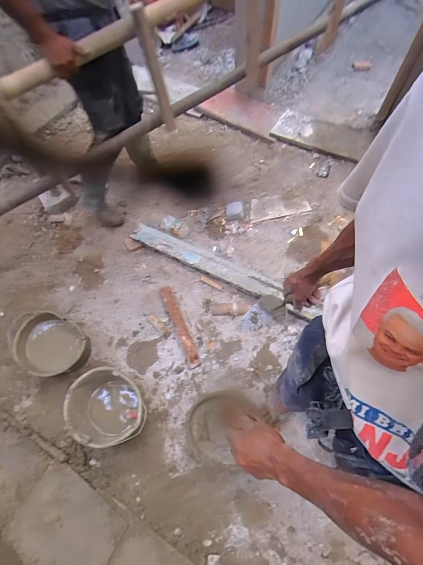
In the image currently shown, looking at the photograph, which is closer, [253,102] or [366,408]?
[366,408]

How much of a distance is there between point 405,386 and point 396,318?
0.085 m

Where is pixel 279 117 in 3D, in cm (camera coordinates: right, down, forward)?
(55.1, -133.8, 229.0)

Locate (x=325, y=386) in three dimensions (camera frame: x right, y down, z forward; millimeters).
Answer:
(184, 167, 456)

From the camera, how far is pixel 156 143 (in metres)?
2.068

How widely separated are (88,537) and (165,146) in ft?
7.311

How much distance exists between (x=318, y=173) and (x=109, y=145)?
1.399 meters

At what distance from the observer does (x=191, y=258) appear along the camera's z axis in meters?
1.556

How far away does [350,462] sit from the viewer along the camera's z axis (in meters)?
0.407

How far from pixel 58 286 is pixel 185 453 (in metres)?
1.124

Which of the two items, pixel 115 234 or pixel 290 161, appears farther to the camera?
pixel 290 161

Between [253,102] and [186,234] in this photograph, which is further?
[253,102]

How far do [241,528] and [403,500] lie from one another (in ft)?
3.696

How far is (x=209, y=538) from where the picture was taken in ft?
3.647

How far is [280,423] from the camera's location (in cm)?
124.4

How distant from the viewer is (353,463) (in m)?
0.406

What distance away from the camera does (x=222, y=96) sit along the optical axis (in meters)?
2.086

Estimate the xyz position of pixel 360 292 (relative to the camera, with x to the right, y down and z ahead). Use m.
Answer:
(0.164, 0.011, 0.311)

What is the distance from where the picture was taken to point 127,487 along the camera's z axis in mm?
1193

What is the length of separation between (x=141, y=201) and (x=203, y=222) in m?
0.502

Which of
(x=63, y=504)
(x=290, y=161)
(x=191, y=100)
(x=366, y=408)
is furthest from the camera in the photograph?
(x=290, y=161)

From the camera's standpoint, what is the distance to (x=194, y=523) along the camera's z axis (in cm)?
113.6

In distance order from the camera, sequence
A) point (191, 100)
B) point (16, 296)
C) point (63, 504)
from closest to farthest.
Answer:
point (63, 504), point (191, 100), point (16, 296)
